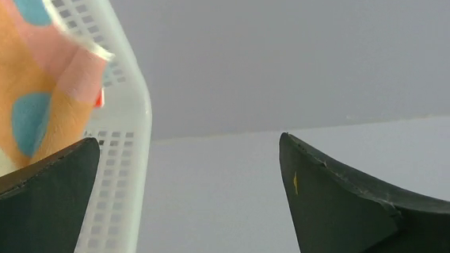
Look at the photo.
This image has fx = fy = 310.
Measured from the camera, the orange-yellow-pink patterned towel at pixel (24, 80) is 214 mm away.
To be in line with the orange-yellow-pink patterned towel at pixel (24, 80), the fingertips should slide 114 mm to the left.
